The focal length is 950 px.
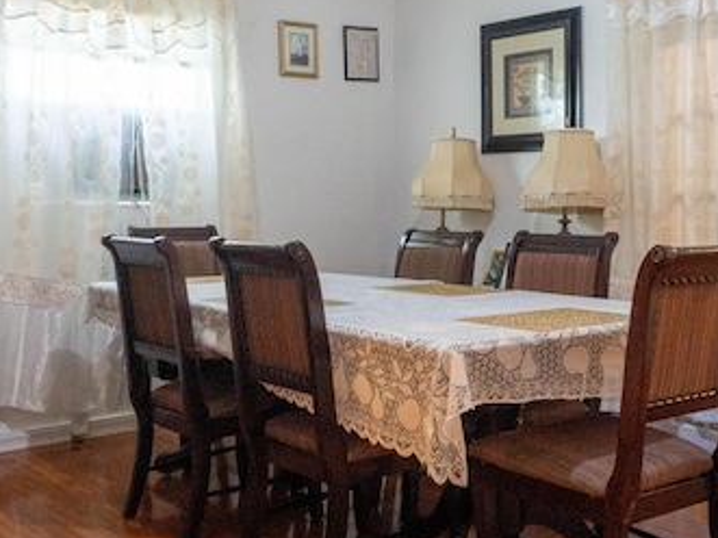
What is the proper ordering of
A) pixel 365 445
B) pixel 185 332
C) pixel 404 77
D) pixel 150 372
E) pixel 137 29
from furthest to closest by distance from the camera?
pixel 404 77
pixel 137 29
pixel 150 372
pixel 185 332
pixel 365 445

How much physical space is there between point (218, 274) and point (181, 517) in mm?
1128

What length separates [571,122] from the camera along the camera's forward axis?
4.18 meters

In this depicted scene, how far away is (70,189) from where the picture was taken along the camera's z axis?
403cm

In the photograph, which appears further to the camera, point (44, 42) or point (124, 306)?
point (44, 42)

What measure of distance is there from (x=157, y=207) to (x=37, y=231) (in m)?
0.55

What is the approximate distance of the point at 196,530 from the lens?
2.82 m

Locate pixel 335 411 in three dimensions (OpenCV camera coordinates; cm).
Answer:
(-6, 34, 228)

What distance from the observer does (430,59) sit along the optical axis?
493 centimetres

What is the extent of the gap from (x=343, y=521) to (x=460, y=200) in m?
2.28

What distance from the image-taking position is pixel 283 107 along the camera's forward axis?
4.75 metres

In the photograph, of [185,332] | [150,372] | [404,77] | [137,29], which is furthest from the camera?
[404,77]

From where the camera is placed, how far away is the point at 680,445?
84.2 inches

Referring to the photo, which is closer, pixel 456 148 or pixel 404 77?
pixel 456 148

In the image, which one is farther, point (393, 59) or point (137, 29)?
point (393, 59)

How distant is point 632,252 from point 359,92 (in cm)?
188

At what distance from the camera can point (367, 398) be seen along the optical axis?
2218 millimetres

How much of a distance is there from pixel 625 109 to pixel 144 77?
2.10 meters

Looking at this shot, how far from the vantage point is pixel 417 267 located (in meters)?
3.73

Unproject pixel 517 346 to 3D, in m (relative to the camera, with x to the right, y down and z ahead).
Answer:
(0.36, 0.17, 2.12)

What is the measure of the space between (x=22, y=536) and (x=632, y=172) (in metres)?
2.61

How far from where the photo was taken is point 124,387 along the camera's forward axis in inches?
168

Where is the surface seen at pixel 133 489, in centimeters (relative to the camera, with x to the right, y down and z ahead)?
(-72, 71, 313)
